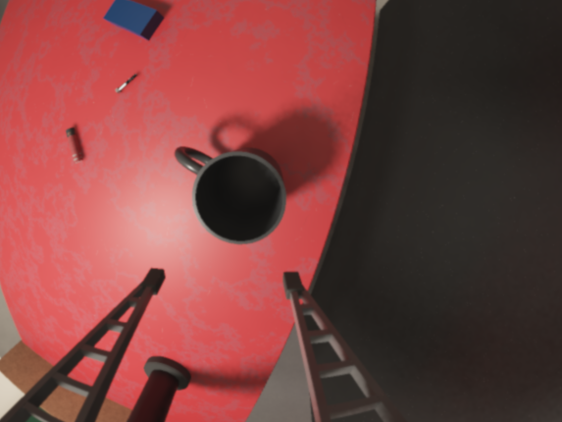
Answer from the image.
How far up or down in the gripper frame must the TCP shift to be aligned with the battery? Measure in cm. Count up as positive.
6.8

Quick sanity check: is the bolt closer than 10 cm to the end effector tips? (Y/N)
N

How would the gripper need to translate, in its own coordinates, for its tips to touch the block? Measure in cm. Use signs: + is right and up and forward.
(-12.2, 22.1, 15.2)

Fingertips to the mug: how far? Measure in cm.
14.6

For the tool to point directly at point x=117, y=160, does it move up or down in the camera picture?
up

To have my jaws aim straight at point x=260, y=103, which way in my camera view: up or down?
up

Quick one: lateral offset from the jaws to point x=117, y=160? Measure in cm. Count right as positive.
-15.3

